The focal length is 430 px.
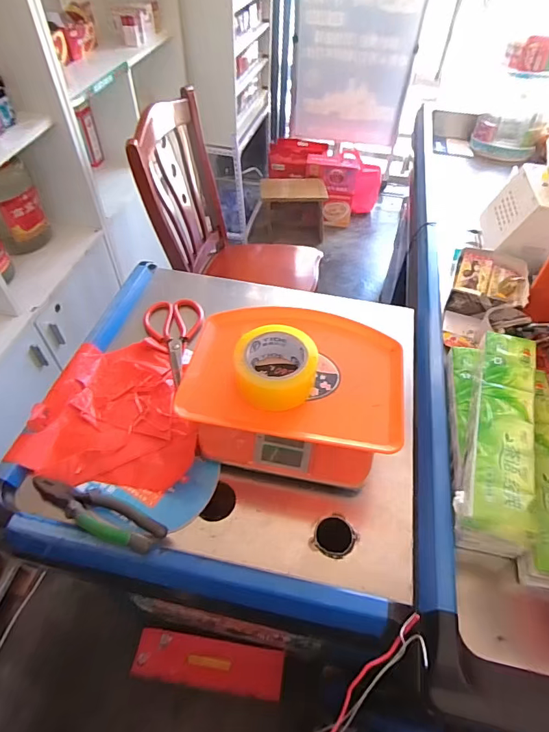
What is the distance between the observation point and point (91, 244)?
4.430ft

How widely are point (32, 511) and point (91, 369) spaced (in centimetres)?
24.3

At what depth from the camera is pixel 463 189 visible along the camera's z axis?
1.376m

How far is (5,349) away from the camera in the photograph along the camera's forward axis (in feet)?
3.529

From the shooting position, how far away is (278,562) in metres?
0.558

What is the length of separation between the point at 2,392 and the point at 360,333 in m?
0.921

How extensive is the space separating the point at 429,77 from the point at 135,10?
151.8 cm

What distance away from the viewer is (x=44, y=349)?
120.0 cm

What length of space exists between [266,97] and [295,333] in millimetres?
2298

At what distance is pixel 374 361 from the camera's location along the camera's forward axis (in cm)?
63.3

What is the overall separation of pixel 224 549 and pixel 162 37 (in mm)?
1909

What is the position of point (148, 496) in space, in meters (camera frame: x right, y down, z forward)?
(-0.178, 0.184, 0.610)

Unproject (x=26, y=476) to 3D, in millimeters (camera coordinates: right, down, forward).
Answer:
(-362, 161, 630)

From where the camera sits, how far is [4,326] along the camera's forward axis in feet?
3.629

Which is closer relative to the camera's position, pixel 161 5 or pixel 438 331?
pixel 438 331

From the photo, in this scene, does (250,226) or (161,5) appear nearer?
(161,5)

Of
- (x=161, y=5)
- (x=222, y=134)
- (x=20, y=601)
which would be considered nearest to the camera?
(x=20, y=601)

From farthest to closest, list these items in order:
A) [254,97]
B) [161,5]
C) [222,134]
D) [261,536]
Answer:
[254,97] → [222,134] → [161,5] → [261,536]

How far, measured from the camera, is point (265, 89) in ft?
7.717

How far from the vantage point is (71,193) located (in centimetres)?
127.4

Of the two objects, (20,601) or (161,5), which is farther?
(161,5)

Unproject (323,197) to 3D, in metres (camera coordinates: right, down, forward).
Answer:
(0.262, -0.901, 2.312)

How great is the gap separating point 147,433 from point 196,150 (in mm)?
1141
